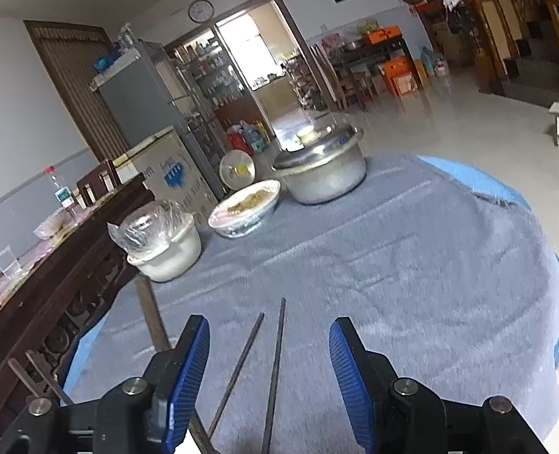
Under 2 feet from the camera, the spot at pixel x=469, y=271? (yes/no)
Answer:
Yes
Tell which is farther away: the spot at pixel x=76, y=446 or the spot at pixel x=32, y=130.
Answer:
The spot at pixel x=32, y=130 is the more distant one.
What's the 3D distance the spot at pixel x=76, y=446 to the spot at pixel x=32, y=130? Answer in feet.
Answer:
Around 8.4 feet.
Which is nearer to us in this shot, the spot at pixel x=369, y=323 or the spot at pixel x=488, y=15?
Answer:
It looks like the spot at pixel x=369, y=323 is nearer.
In three-dimensional space, how far apart are the spot at pixel x=369, y=323 and the spot at pixel x=488, y=15? Answer in feet.
Answer:
Roughly 10.7 feet in a straight line.
What is the distance between the camera and the spot at pixel x=485, y=49? Answer in feet.
Answer:
Maybe 7.6 feet.
How far back from the lens is the spot at pixel x=232, y=160? Answer in feet.
Answer:
The spot at pixel x=232, y=160 sits about 9.3 feet away.
